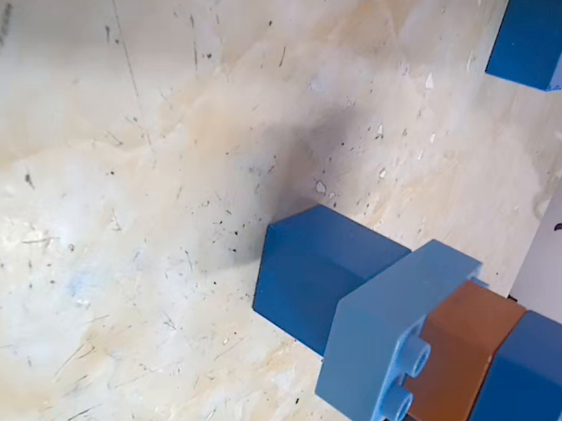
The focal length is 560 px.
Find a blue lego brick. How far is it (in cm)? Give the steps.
Location: (377, 351)
Opposite edges: (339, 303), (428, 348)
Size in the image = √((428 - 339)² + (348 - 303)²) = 100 px
Physical size ≈ 2.6 cm
Distance = focal length × physical size / size in the image = 560 × 2.6 / 100 = 14.6 cm
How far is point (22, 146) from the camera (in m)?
0.103
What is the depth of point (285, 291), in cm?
18.6
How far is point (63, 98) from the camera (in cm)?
10.6
